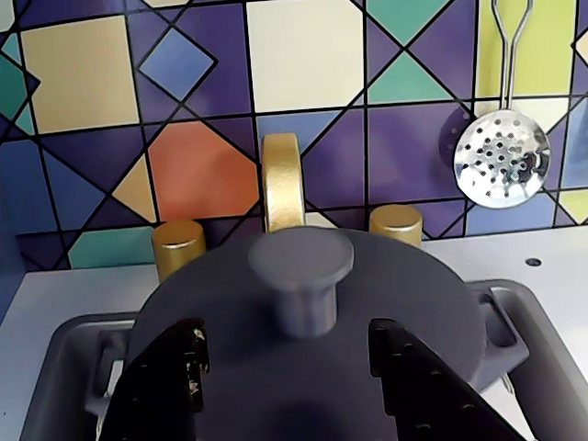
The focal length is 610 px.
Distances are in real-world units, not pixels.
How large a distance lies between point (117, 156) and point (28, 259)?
0.297 feet

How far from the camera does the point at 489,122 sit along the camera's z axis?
0.301 m

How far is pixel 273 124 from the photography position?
30.5 centimetres

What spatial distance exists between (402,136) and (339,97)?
0.040 metres

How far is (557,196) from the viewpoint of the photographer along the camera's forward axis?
1.152 ft

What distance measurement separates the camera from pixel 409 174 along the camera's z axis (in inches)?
12.86

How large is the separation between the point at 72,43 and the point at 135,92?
0.037m

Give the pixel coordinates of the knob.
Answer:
[301, 277]

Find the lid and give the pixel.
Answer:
[413, 293]

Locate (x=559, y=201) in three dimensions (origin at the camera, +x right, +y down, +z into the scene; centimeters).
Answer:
(14.7, -1.0, 35.3)

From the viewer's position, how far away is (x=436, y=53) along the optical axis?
0.964 feet

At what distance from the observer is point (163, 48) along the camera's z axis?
0.281m

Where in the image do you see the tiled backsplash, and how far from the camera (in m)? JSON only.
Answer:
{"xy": [193, 170], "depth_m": 0.314}

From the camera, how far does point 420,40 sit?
0.953 feet

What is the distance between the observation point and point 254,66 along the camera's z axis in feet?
0.950

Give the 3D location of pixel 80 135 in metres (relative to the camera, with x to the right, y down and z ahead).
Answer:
(-0.119, -0.042, 0.300)

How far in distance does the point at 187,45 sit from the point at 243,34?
0.089 feet
